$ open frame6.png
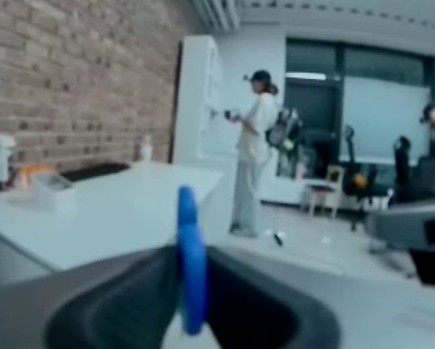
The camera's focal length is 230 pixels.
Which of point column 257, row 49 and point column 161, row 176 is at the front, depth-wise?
point column 161, row 176
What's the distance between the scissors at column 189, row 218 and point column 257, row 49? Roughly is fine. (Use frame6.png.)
3.5 metres
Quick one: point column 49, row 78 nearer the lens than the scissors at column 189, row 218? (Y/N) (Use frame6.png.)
N
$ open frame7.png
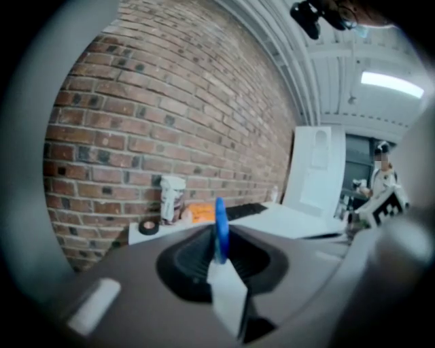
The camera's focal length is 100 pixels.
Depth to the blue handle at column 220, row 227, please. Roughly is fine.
0.1 metres
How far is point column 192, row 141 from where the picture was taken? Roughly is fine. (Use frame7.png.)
0.4 metres
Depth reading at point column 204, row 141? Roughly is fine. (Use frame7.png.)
0.5 metres
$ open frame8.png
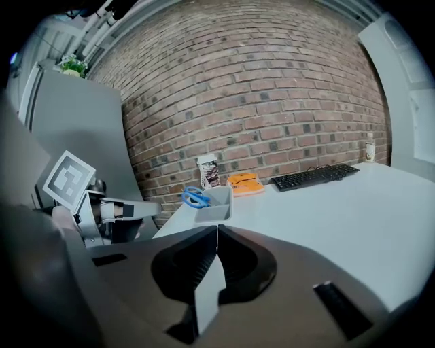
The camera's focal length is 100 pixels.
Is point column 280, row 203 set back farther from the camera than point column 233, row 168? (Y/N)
N
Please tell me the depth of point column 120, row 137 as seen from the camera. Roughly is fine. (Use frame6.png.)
1.3 metres
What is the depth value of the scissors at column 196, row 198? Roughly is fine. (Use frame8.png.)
0.3 metres
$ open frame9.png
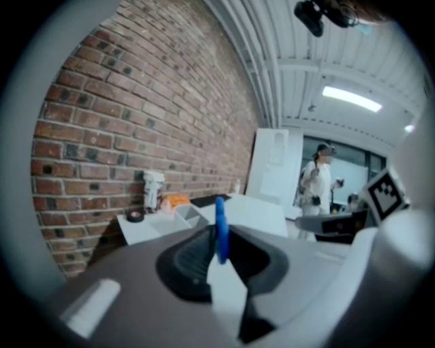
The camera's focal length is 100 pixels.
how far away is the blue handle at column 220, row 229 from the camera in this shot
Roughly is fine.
0.1 metres
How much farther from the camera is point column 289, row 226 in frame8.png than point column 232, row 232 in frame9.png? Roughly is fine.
0.1 metres
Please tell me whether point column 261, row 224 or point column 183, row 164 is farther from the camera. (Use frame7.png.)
point column 261, row 224
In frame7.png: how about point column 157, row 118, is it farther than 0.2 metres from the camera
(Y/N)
Y
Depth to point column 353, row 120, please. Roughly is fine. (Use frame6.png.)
3.3 metres
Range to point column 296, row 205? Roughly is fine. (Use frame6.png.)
3.4 metres
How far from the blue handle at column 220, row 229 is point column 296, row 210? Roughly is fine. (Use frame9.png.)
3.2 metres
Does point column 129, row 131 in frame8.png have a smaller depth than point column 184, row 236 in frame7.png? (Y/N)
N
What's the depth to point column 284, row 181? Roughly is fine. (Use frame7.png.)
1.4 metres
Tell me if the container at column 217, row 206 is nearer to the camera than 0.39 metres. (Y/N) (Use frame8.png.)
Y
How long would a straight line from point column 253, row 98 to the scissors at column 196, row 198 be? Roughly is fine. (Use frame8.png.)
0.5 metres
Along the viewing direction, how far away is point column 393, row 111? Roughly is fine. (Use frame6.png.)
3.2 metres
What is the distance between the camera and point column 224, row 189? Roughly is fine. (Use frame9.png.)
1.1 metres
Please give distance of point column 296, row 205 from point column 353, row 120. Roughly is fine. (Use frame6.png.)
1.6 metres
